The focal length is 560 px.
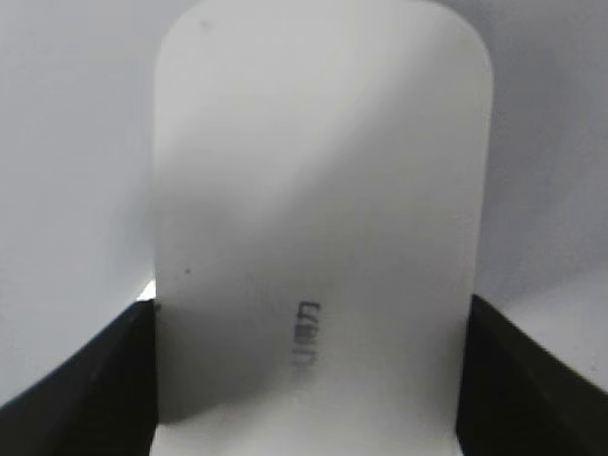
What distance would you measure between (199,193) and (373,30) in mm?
45

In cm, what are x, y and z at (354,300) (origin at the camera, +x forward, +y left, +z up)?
(11.3, -1.0, -1.5)

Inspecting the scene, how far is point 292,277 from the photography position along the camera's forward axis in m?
0.112

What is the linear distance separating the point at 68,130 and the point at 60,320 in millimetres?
52

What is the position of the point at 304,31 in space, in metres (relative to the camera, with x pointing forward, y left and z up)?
(0.103, 0.000, 0.036)

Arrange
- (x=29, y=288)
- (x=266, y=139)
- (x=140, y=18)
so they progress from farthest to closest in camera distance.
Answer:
(x=29, y=288) > (x=140, y=18) > (x=266, y=139)

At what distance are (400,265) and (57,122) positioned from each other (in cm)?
9.1

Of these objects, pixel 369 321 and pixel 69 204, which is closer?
pixel 369 321

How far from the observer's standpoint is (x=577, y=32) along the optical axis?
0.413 ft

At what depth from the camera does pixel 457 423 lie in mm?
112

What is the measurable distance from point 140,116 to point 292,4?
0.053 meters

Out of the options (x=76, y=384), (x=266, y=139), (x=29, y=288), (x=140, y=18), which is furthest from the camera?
(x=29, y=288)

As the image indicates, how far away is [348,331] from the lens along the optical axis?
0.114 m

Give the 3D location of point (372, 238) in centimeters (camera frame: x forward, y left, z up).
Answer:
(11.0, -1.4, -0.2)

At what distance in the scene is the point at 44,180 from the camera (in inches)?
5.67

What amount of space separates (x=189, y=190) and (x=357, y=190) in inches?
1.29

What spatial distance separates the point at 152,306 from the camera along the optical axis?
4.46 inches

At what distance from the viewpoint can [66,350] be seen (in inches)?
6.14

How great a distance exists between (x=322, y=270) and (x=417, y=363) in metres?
0.027

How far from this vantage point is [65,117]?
0.139 metres

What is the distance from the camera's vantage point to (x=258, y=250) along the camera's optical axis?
0.365ft

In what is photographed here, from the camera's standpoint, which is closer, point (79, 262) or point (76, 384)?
point (76, 384)

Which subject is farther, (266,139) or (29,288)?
(29,288)
